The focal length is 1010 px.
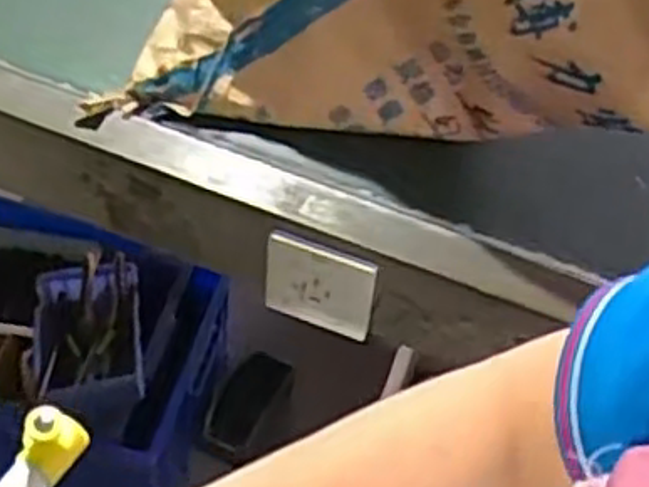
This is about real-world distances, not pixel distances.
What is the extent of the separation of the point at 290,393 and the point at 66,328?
1.601 ft

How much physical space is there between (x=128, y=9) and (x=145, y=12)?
0.69 inches

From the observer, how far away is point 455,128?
33.26 inches

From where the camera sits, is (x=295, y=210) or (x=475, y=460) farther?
(x=295, y=210)

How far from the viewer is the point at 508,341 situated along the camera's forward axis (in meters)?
0.77

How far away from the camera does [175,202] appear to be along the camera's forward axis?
81.8cm

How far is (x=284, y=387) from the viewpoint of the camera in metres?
1.76

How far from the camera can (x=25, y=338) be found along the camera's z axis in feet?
4.83

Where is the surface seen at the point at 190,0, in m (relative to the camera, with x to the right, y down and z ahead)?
(-0.115, -0.206, 0.865)

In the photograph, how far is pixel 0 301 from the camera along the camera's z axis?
1573 mm

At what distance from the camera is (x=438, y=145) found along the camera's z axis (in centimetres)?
85.3

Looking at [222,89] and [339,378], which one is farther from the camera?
[339,378]

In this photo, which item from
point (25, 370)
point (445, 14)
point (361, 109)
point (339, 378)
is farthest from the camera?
point (339, 378)

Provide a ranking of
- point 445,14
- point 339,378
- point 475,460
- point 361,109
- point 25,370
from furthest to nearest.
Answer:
point 339,378 → point 25,370 → point 361,109 → point 445,14 → point 475,460

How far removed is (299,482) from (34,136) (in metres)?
0.52

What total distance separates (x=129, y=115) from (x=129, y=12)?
0.24 m

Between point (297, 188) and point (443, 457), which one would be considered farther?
point (297, 188)

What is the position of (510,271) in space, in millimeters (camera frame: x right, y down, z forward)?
(138, 21, 746)

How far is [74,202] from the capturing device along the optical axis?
0.87 metres

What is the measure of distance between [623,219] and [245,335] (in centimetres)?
92.3

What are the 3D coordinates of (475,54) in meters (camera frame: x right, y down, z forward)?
(0.113, -0.142, 0.764)

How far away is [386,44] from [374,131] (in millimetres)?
83

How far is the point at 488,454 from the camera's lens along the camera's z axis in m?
0.38
